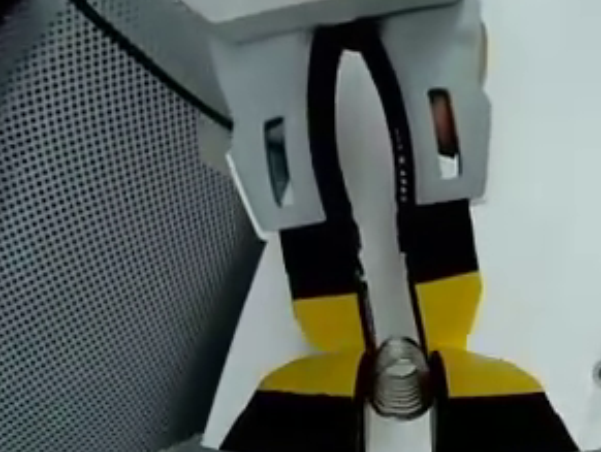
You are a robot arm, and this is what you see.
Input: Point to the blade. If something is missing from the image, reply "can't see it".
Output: can't see it
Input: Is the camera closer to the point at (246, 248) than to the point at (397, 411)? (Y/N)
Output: N
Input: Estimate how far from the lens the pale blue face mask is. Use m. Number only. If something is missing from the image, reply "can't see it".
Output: can't see it
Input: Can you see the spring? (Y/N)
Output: Y
